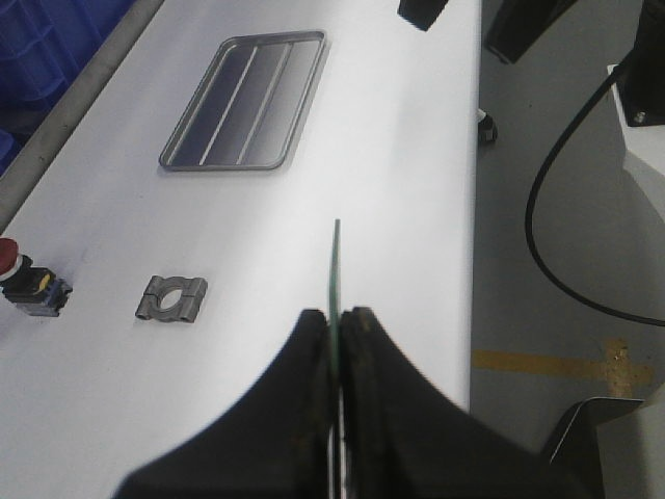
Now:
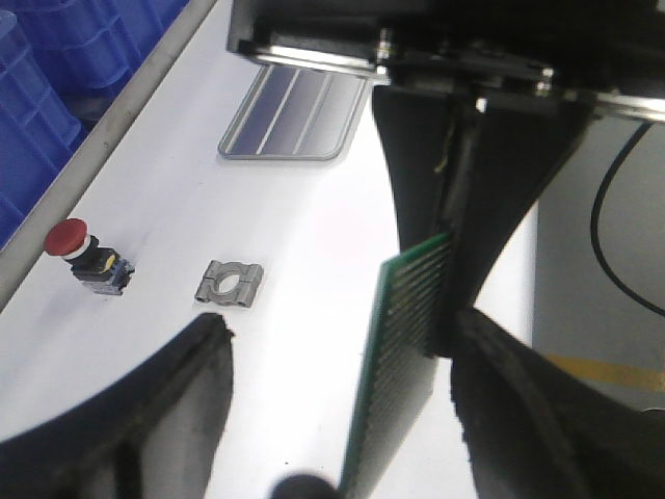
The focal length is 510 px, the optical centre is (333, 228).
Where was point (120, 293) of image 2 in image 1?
[56, 314]
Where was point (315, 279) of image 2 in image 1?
[260, 290]
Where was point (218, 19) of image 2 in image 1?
[159, 27]
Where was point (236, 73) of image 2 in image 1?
[178, 83]
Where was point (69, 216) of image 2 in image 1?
[1, 235]
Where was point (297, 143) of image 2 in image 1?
[241, 153]
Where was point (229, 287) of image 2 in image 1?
[171, 303]
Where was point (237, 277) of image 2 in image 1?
[179, 291]
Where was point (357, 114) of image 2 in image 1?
[301, 123]
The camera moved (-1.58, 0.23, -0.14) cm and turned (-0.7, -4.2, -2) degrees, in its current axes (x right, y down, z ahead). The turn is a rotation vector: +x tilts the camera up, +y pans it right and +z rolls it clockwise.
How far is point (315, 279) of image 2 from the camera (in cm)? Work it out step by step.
In image 1: (260, 290)
Lens distortion: small
With the camera's turn undone = (260, 290) rotated by (0.7, 4.2, 2) degrees = (296, 281)
Disparity in x = 296 - 315 = -19 px
Pixels from centre = 296 - 333 = -37 px
Depth = (focal length * move right - pixels from centre * move ahead) / disparity = (510 * (-1.58) - (-37) * (-0.14)) / (-19) = (-805.8 - 5.18) / (-19) = -810.98 / (-19) = 42.7 cm
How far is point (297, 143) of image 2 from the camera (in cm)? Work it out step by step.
In image 1: (241, 153)
Lens distortion: small
With the camera's turn undone = (241, 153) rotated by (0.7, 4.2, 2) degrees = (282, 145)
Disparity in x = 282 - 297 = -15 px
Pixels from centre = 282 - 333 = -51 px
Depth = (focal length * move right - pixels from centre * move ahead) / disparity = (510 * (-1.58) - (-51) * (-0.14)) / (-15) = (-805.8 - 7.14) / (-15) = -812.94 / (-15) = 54.2 cm
